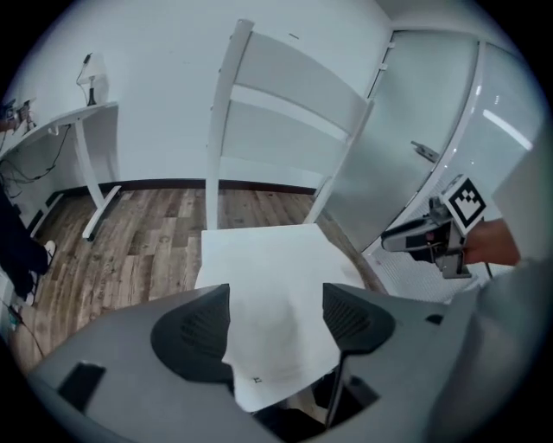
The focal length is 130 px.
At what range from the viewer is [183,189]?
109.6cm

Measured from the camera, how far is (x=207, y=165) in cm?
22.5

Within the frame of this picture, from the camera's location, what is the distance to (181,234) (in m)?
0.77

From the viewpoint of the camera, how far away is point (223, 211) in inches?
40.81

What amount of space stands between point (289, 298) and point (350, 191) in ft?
4.60

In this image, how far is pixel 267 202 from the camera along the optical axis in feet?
4.28

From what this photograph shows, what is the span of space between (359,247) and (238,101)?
1.49 meters

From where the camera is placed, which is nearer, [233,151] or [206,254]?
[233,151]

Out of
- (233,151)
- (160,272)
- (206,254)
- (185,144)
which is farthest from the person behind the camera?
(185,144)

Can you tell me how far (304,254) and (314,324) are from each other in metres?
0.18

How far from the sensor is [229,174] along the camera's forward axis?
120.3 cm

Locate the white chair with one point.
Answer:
[294, 86]

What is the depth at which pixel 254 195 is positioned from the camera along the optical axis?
1.32 m

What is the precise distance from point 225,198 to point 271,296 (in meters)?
1.08

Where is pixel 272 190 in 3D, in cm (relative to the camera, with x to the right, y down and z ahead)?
(-4.2, -35.3, 148.4)

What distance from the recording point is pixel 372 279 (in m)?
1.01

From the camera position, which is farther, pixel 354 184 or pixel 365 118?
pixel 354 184

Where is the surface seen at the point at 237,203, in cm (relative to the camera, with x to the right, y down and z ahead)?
(-35.6, -15.9, 115.5)
